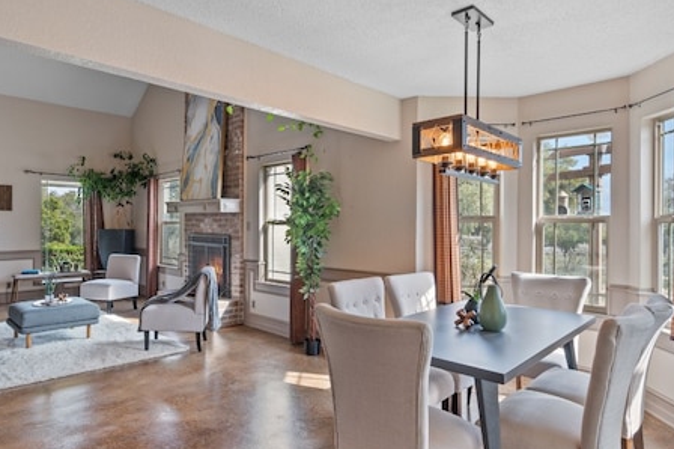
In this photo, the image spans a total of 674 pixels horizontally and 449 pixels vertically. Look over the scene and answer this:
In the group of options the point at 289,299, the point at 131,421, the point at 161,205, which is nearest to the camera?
the point at 131,421

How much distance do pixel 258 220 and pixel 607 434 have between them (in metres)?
4.55

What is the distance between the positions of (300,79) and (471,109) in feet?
5.93

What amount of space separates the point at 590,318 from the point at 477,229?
5.72ft

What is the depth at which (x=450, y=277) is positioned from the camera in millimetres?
4335

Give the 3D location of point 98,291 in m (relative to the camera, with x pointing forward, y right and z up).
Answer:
(6.59, -3.54, -0.99)

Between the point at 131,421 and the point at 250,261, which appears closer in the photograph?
the point at 131,421

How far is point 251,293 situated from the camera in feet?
19.5

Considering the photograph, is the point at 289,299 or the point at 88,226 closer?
the point at 289,299

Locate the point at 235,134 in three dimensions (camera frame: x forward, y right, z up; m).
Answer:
(6.10, -1.37, 1.19)

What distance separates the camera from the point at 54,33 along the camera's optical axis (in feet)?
7.37

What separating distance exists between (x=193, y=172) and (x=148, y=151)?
7.40 feet

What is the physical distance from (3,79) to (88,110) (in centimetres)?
140

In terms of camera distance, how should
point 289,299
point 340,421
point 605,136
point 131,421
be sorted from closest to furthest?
point 340,421, point 131,421, point 605,136, point 289,299

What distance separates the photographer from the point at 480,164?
9.21 feet

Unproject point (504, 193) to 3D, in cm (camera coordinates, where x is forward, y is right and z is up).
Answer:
(453, 159, 29)

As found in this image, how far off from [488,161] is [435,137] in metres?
0.51

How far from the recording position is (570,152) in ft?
14.1

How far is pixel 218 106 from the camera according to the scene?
633 cm

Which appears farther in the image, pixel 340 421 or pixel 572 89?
pixel 572 89

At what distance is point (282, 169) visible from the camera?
18.7ft

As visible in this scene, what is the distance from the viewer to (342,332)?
1855 mm

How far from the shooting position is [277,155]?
557cm
